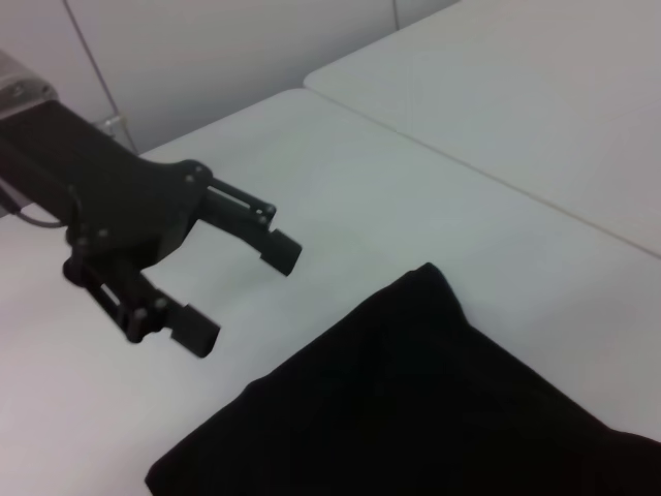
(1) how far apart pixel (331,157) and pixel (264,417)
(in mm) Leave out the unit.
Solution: 317
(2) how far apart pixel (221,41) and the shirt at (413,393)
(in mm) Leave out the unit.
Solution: 557
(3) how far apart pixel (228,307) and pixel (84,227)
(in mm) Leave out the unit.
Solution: 193
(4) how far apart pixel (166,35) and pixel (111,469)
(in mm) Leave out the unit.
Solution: 527
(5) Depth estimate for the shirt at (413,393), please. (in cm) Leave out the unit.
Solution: 37.1
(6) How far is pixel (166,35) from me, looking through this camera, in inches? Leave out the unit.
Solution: 29.0
